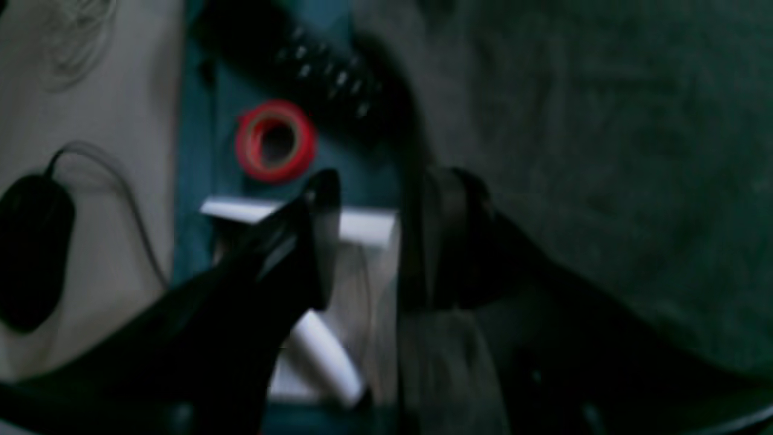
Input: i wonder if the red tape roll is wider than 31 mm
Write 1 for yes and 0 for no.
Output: 1
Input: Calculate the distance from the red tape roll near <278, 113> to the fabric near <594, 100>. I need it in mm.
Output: around 192 mm
